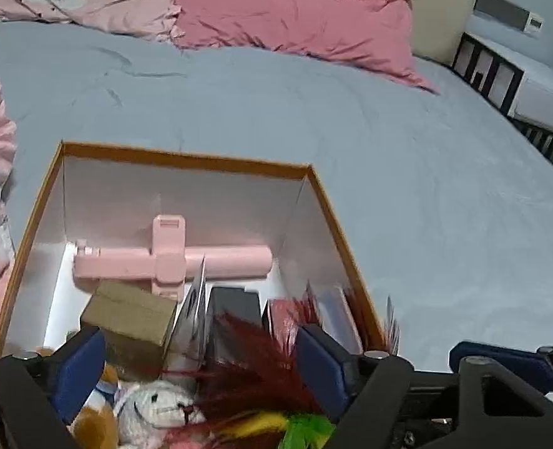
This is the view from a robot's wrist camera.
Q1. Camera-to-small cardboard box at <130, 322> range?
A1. 29.5 cm

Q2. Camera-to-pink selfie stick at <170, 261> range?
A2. 38.2 cm

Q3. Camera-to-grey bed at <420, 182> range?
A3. 71.3 cm

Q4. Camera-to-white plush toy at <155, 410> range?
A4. 26.2 cm

